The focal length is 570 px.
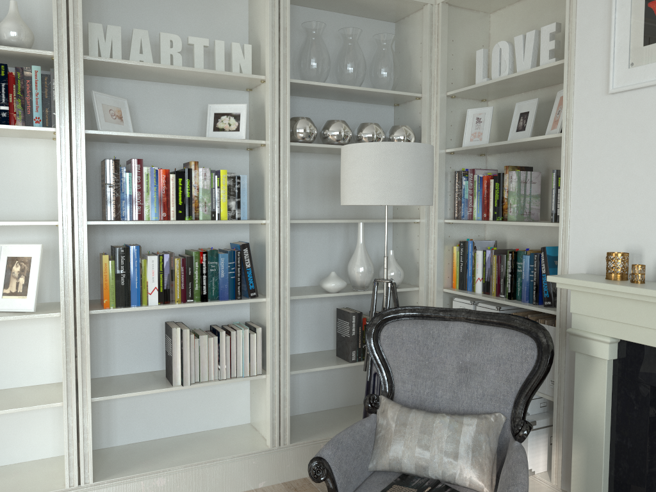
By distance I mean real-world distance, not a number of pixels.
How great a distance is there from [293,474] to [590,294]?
70.7 inches

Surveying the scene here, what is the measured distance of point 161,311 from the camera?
10.0 feet

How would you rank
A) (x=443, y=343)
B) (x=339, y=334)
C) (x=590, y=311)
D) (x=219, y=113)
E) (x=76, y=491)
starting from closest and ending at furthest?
1. (x=590, y=311)
2. (x=443, y=343)
3. (x=76, y=491)
4. (x=219, y=113)
5. (x=339, y=334)

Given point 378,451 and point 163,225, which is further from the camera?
point 163,225

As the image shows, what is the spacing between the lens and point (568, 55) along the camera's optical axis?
2.47 m

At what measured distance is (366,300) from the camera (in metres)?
3.63

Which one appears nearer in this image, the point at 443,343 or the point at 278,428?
the point at 443,343

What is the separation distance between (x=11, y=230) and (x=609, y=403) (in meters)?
2.74

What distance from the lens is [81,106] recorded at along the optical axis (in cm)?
248

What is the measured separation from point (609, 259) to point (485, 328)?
21.4 inches

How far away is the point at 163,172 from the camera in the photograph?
2.74 metres

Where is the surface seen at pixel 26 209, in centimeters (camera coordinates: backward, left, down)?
(-274, 145, -18)

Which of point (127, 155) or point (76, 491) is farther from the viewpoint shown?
point (127, 155)

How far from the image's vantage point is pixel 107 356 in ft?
9.67

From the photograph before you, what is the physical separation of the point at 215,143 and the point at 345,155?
0.75 metres

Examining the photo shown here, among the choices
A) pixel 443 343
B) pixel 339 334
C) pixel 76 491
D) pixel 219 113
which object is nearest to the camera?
pixel 443 343

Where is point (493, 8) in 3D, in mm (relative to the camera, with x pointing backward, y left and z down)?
(-3336, -972, -1394)

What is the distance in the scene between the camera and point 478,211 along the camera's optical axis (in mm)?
3185

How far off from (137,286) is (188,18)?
1.45 m

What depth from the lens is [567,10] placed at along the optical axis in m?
2.46

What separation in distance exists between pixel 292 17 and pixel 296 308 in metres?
1.70

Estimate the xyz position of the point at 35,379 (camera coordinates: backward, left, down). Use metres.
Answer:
(-2.80, 1.44, 0.66)

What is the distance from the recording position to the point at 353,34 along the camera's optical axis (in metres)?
3.26
